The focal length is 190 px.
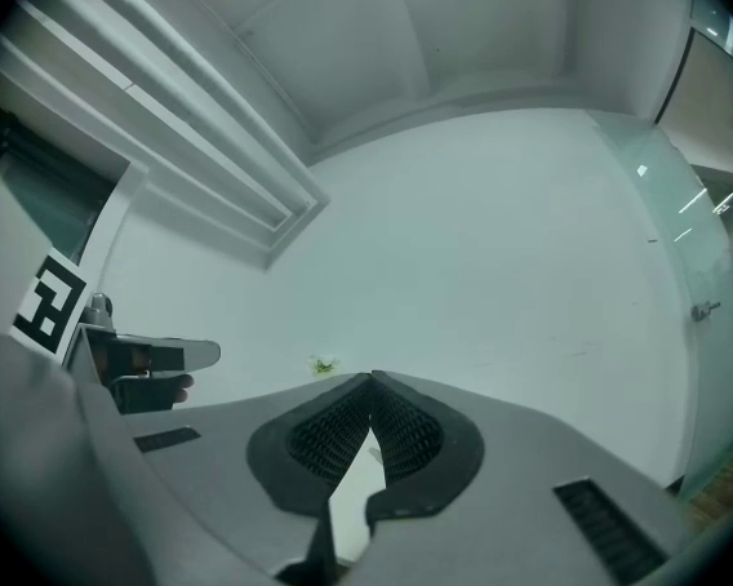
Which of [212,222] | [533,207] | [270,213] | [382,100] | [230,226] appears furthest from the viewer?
[382,100]

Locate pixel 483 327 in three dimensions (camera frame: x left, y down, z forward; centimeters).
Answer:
(-46.7, 14.5, 71.0)

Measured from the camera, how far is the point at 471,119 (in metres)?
0.958

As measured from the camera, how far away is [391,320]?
879mm

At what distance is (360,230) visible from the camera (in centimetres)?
108.1

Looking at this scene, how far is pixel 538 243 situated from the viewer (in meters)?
0.671

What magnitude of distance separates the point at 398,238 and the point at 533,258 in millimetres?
650

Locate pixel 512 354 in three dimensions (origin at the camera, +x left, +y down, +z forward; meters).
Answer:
(-0.563, 0.250, 0.637)

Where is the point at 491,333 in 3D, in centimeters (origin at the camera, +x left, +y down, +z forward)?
(-49.2, 17.0, 69.2)

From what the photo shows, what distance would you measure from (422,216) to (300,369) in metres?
1.051

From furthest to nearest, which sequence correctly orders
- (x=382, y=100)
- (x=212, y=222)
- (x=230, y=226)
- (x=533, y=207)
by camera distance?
(x=382, y=100) > (x=230, y=226) > (x=212, y=222) > (x=533, y=207)

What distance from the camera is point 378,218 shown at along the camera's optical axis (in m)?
1.049

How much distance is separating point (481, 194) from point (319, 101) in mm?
2029

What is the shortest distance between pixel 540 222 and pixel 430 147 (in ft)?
2.712

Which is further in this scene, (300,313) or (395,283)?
(300,313)

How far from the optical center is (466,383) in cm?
68.5

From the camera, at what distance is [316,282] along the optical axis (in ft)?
3.669

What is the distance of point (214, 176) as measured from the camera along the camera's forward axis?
0.972 meters

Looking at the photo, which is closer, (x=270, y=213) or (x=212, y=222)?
(x=212, y=222)

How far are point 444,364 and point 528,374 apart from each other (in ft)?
1.104

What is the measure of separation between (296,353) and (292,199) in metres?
1.042

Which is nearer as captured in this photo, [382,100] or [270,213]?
[270,213]

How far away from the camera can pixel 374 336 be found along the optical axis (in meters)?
0.893
